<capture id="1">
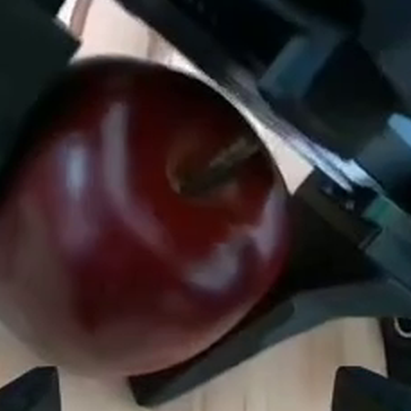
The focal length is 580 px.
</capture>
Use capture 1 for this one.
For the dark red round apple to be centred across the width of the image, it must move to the right.
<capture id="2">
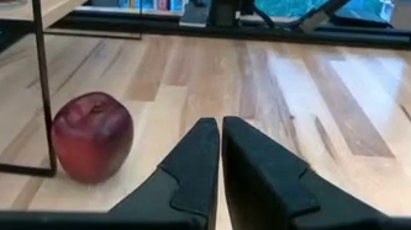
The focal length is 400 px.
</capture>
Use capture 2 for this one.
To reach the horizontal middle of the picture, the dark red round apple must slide right.
